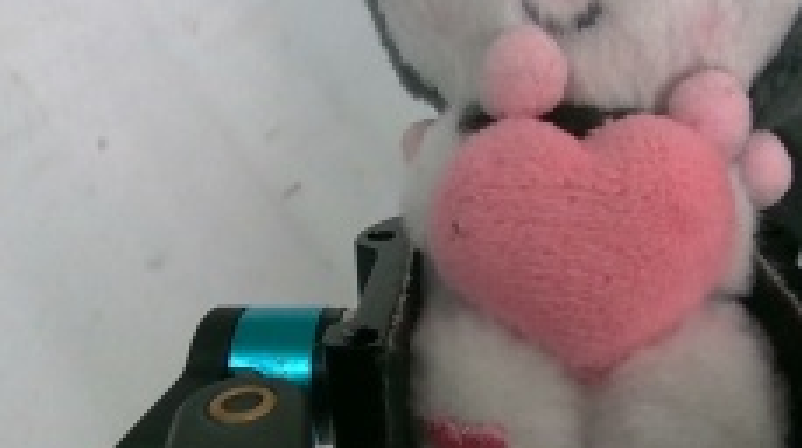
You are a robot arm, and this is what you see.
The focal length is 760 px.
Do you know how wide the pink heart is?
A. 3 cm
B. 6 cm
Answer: A
